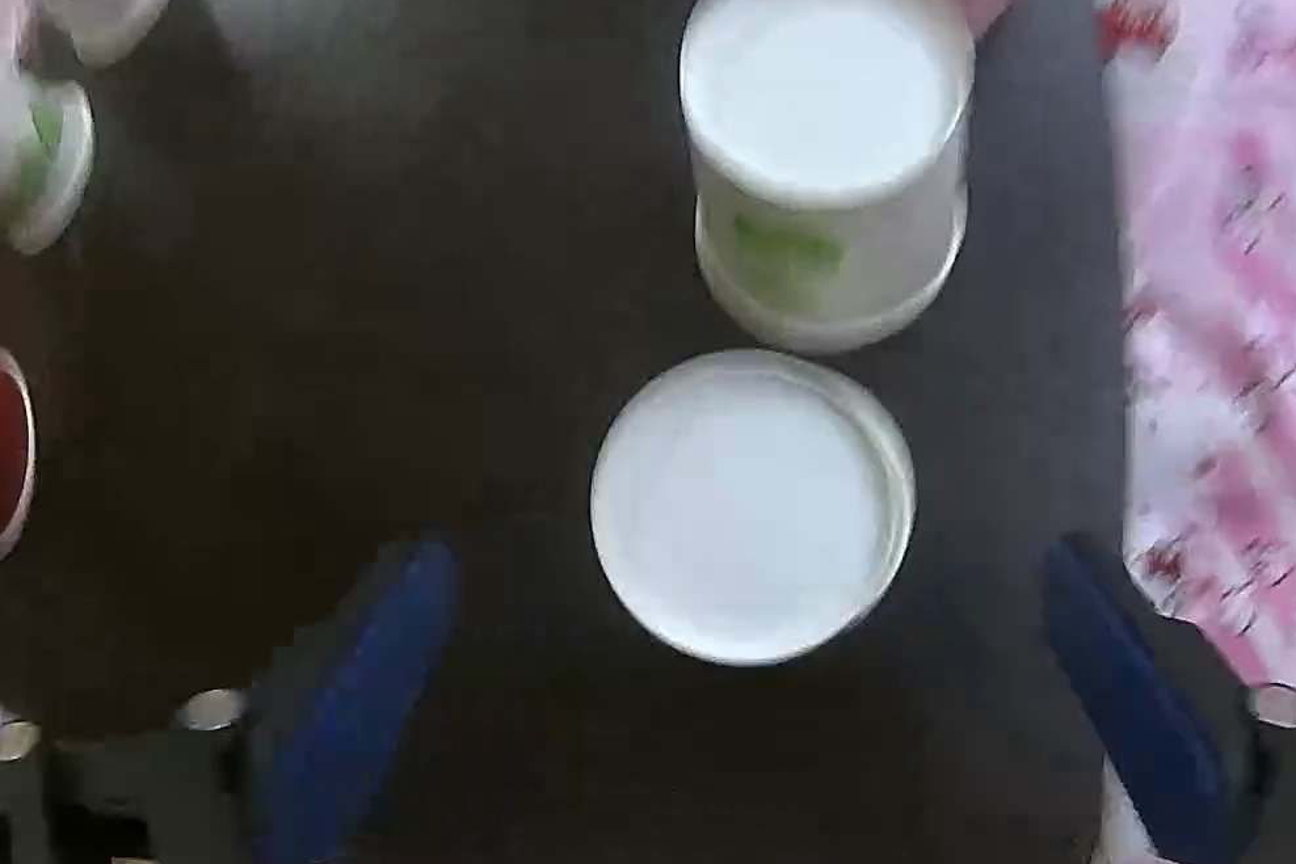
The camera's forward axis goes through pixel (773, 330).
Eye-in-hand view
Q: If the camera's axes are x right, y forward, z up, what are the coordinates of the cartoon-print paper cup relative to the camera, in mm?
A: (2, 136, -31)
